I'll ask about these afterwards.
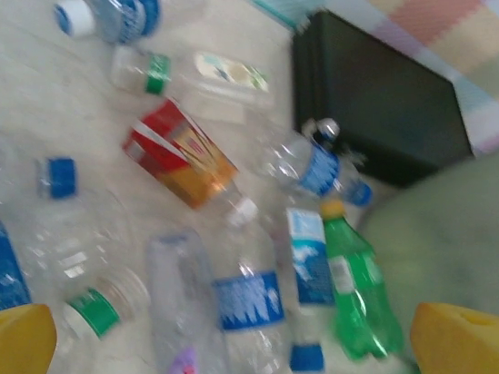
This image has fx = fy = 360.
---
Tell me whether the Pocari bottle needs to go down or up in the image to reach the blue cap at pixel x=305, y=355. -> down
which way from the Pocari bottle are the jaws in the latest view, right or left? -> right
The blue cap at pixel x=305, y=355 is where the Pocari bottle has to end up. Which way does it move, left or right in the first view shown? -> right
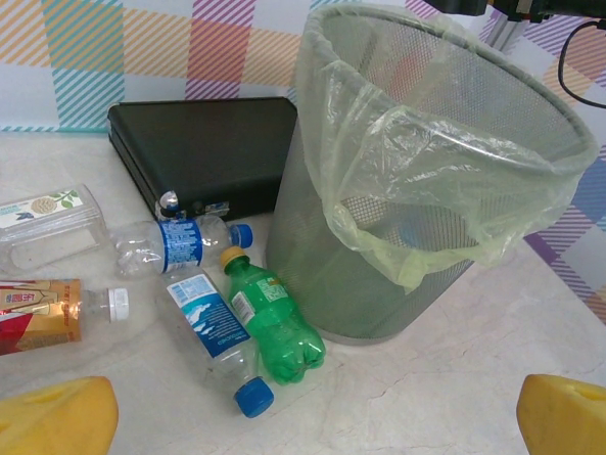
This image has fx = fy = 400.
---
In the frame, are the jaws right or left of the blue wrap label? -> right
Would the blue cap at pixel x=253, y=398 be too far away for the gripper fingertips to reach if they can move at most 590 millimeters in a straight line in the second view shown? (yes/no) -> No.
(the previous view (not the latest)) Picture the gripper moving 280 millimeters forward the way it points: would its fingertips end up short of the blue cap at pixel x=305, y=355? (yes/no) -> No.
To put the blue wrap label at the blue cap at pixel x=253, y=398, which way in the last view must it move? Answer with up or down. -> down
